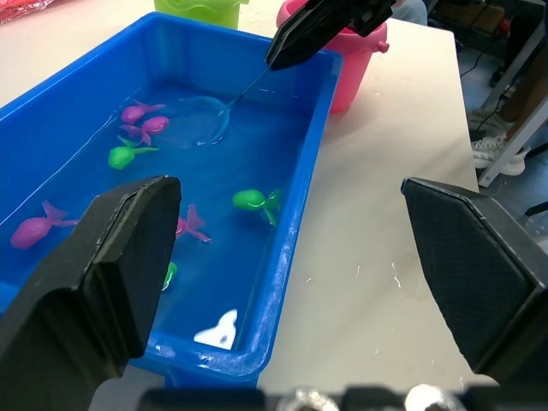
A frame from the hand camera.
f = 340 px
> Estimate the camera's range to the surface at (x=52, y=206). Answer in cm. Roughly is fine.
~23cm
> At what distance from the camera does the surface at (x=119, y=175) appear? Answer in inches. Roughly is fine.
~10in
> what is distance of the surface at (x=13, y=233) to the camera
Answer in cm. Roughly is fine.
~21cm
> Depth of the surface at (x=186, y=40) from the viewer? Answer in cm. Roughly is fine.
~31cm
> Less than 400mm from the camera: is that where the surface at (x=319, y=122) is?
yes
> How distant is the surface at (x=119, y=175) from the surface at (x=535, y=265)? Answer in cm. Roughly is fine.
~26cm
